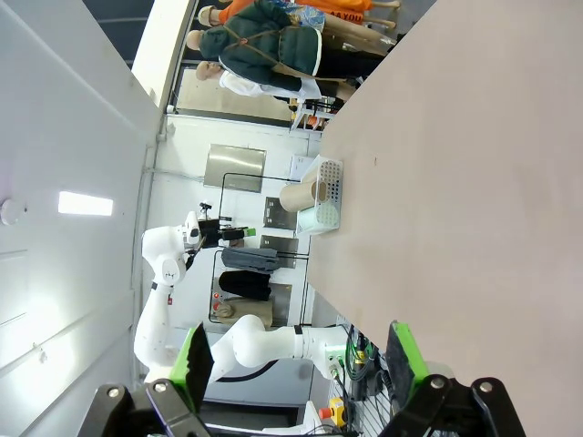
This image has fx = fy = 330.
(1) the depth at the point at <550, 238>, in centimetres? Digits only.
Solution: 23.0
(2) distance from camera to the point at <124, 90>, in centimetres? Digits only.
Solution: 277.6
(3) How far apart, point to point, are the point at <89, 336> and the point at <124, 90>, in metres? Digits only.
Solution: 2.446
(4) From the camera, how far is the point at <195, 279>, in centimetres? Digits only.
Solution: 413.9
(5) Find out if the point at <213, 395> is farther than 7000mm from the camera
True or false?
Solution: False.
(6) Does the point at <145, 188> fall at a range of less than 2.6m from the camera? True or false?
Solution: False.
